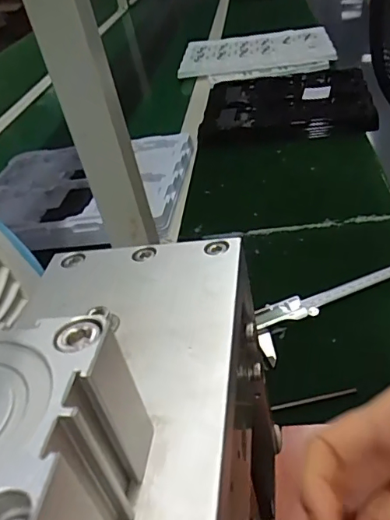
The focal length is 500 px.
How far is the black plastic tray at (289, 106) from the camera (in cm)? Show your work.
Edges: (199, 128), (375, 107)
Real size ≈ 35.9 cm
Apparent size = √((375 − 199)² + (128 − 107)²) = 177 px
Depth = focal length × real size ÷ apparent size = 500 × 35.9 ÷ 177 = 101.4 cm
